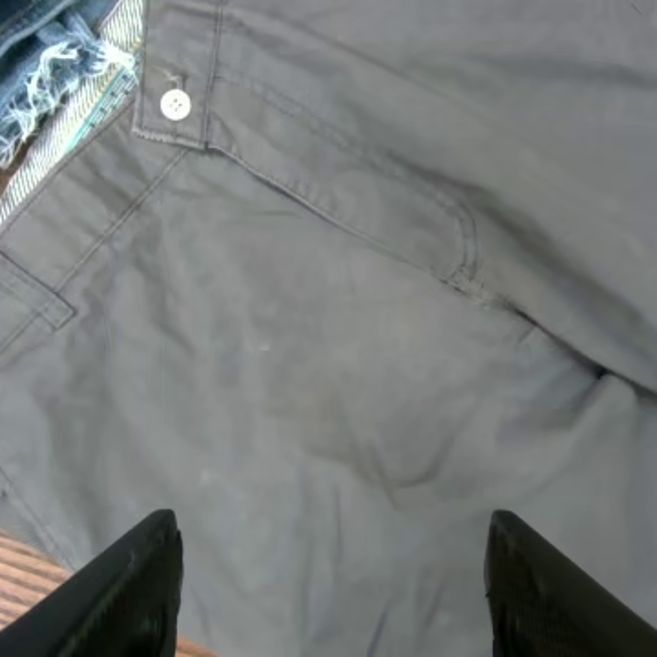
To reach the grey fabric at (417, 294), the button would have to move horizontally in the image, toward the right.
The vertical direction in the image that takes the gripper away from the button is down.
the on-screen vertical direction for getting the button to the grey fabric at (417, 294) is down
